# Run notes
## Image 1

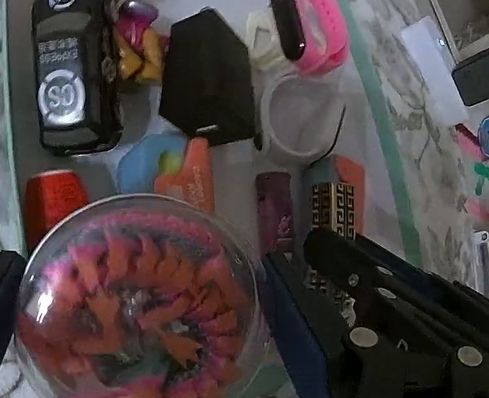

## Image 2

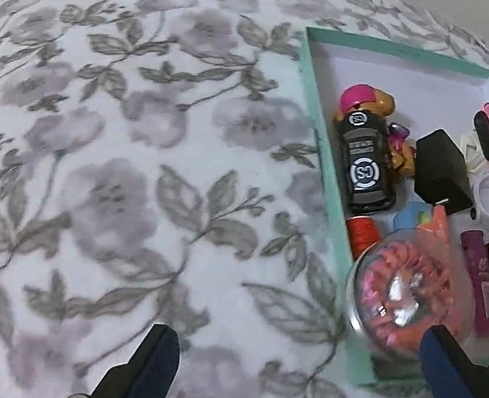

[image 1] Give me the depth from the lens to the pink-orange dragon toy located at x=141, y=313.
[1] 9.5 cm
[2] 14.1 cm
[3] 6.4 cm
[1]
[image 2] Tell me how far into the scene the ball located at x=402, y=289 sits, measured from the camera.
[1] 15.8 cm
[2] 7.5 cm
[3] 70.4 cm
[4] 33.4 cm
[1]
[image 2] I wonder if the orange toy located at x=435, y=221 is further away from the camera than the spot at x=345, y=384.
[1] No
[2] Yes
[2]
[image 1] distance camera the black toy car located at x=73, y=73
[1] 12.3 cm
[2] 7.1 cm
[1]
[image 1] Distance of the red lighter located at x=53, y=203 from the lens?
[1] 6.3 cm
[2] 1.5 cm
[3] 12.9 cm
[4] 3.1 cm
[3]
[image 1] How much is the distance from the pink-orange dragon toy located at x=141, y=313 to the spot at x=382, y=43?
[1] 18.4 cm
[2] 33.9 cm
[2]
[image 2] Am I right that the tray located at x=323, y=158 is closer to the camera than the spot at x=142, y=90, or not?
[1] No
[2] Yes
[2]
